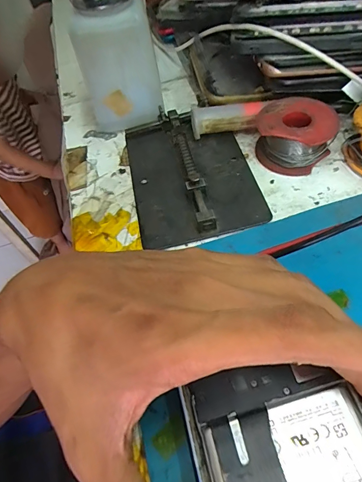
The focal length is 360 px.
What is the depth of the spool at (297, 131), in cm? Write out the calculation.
Edges: (255, 127), (339, 127)
Actual size ≈ 5.7 cm
Size in pixels = 339 - 255 = 84 px
Depth = focal length × actual size / size in pixels = 360 × 5.7 / 84 = 24.4 cm
